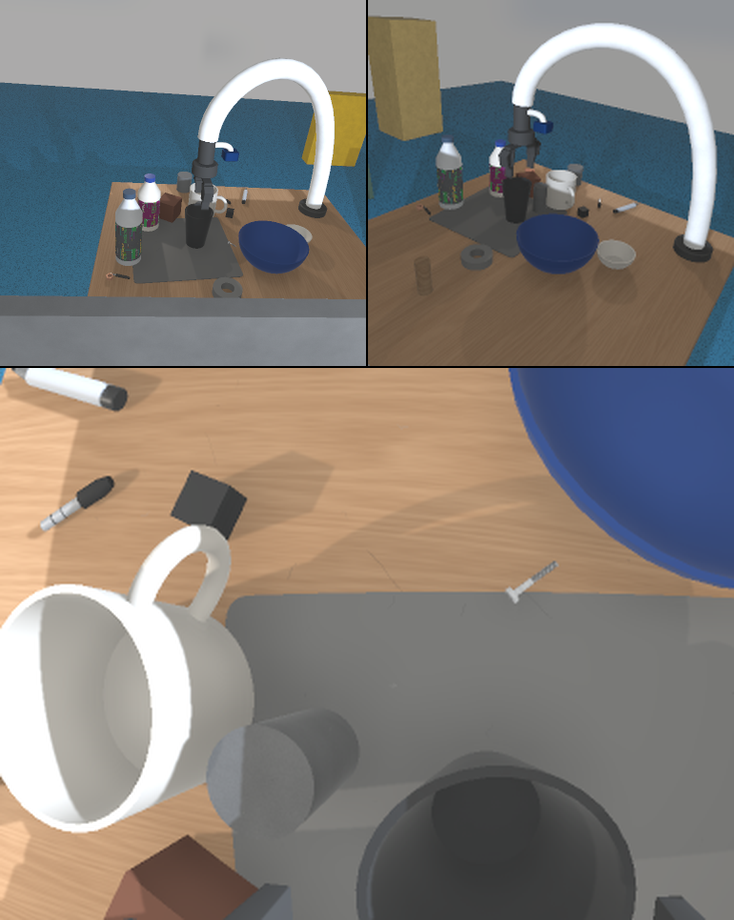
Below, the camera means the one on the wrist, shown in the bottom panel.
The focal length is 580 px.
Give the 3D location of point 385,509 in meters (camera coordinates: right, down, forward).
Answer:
(0.008, -0.061, 0.259)

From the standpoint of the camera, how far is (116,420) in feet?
0.945

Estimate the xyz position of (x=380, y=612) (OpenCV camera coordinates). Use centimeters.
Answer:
(0.6, -1.4, 25.5)

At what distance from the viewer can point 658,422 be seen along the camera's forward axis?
23.3 centimetres

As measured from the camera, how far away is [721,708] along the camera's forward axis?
22.6 cm

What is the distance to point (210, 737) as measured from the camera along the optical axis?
221mm

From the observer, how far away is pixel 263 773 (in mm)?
181

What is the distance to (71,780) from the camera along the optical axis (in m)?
0.222

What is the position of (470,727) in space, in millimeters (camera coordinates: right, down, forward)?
(45, 36, 246)

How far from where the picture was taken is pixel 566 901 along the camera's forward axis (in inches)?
6.83

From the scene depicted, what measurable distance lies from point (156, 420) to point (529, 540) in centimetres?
20.2

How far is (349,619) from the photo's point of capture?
25.7cm

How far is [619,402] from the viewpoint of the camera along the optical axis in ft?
0.775
